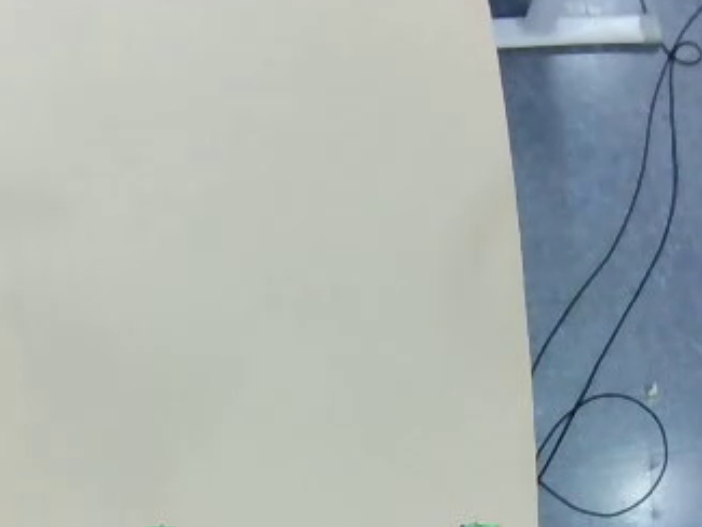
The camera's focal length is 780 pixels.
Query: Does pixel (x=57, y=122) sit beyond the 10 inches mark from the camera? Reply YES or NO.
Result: YES.
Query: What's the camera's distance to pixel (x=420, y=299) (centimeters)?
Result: About 55.4 centimeters.
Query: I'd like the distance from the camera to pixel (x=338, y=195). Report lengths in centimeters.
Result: About 56.6 centimeters.
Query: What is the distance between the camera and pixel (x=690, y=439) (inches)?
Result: About 53.1 inches.
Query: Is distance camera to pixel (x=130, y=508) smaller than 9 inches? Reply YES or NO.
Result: NO.
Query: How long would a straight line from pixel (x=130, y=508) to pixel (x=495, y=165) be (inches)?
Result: About 14.6 inches.
